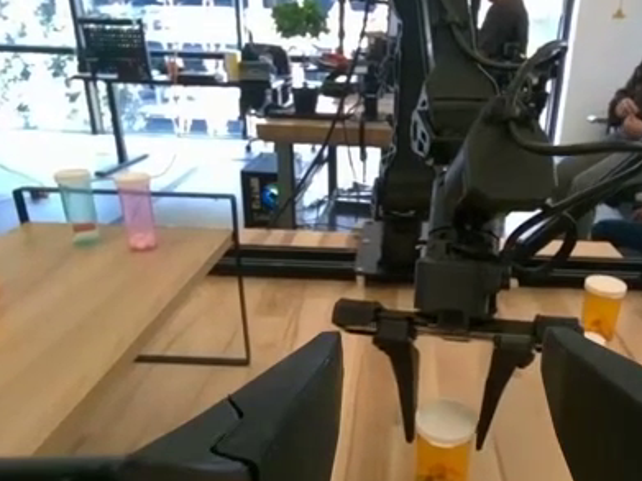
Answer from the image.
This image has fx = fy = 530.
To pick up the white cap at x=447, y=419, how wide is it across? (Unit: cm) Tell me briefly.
It measures about 4.3 cm.
